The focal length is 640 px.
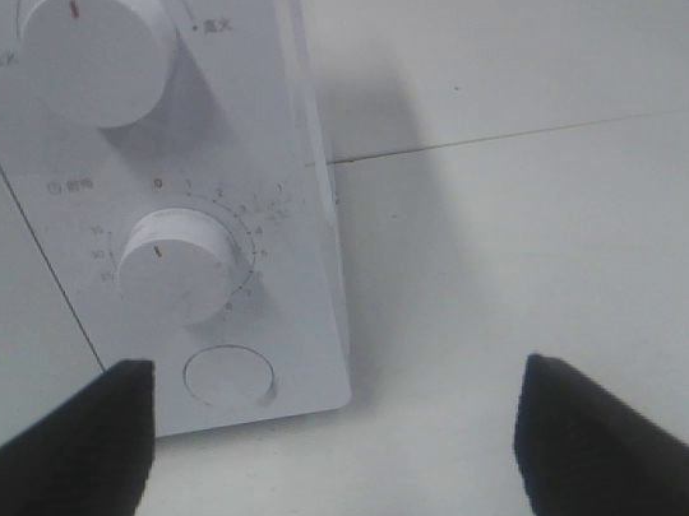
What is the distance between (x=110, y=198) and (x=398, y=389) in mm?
160

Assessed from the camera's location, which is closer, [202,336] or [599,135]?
[202,336]

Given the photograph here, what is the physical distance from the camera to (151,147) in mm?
195

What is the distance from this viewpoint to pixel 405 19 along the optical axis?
0.74m

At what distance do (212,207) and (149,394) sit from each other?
0.10 meters

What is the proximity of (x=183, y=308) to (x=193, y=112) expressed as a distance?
66 millimetres

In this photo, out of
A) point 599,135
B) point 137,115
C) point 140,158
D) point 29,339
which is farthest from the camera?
point 599,135

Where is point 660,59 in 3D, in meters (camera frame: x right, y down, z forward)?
(0.273, -0.172, 0.555)

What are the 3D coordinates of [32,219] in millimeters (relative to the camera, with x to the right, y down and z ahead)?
(-102, -13, 208)

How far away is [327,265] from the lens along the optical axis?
0.24 meters

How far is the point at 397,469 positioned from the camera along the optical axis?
265 mm

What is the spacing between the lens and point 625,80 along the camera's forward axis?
0.53m

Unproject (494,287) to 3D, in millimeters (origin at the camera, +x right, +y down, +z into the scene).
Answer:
(81, 16, 348)

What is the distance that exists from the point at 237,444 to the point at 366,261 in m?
0.14

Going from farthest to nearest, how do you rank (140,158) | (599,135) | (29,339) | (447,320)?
(599,135) → (447,320) → (29,339) → (140,158)

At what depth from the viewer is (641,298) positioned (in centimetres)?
32.7

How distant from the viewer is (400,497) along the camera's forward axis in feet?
0.83

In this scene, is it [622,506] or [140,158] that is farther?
[140,158]

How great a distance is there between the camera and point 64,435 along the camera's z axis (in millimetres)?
88

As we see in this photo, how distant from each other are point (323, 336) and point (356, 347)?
80mm

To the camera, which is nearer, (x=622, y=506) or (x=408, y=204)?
(x=622, y=506)

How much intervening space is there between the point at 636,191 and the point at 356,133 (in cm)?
21.5

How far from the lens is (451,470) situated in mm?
261
